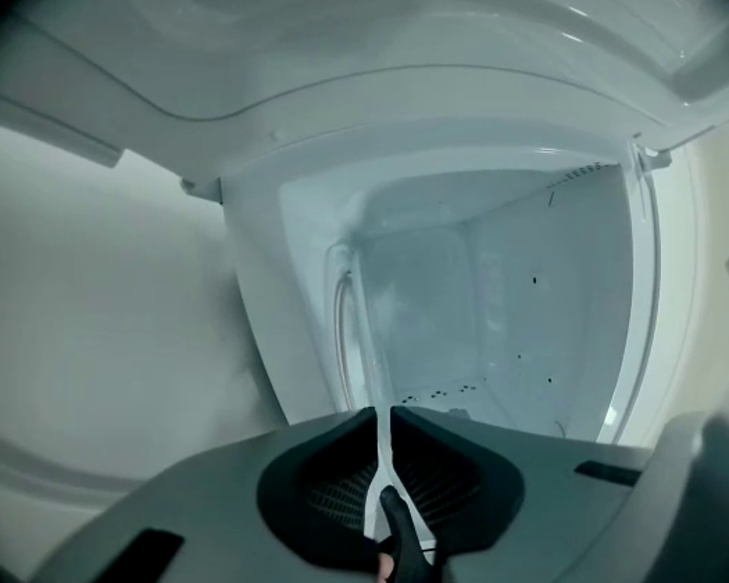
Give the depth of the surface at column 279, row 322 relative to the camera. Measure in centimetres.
About 9.3cm from the camera.
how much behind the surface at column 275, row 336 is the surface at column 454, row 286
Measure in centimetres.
Around 21.3cm, I think.
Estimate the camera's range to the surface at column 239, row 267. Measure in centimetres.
8.7cm.
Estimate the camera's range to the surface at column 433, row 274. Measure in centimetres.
It's roughly 30.9cm from the lens.
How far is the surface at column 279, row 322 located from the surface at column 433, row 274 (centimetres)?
Around 26.3cm.
